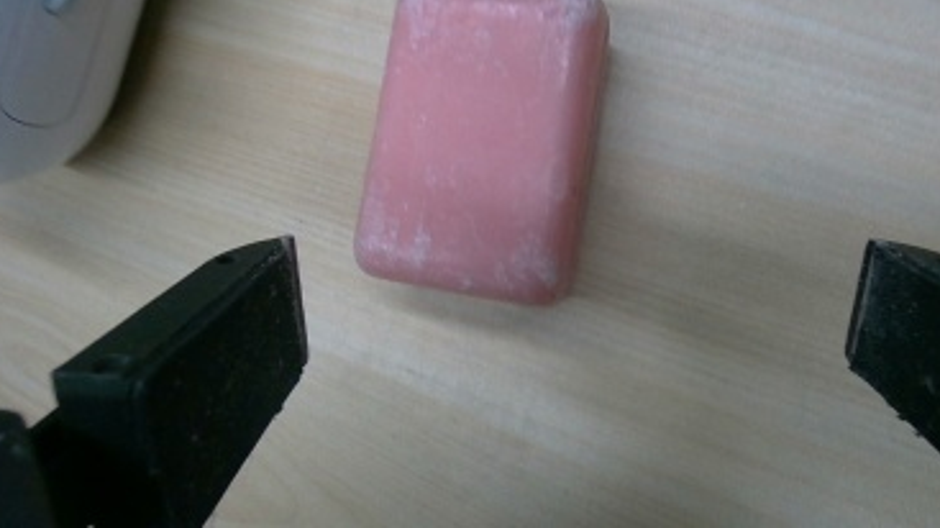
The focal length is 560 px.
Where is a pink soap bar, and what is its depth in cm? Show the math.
Position in the image: (485, 137)
Edges: (378, 115), (592, 151)
Apparent size = √((592 − 378)² + (151 − 115)²) = 217 px
True size ≈ 5.4 cm
Distance from the camera = focal length × true size / apparent size = 560 × 5.4 / 217 = 13.9 cm
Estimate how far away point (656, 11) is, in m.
0.154
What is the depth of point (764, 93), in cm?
14.6
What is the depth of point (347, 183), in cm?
17.4
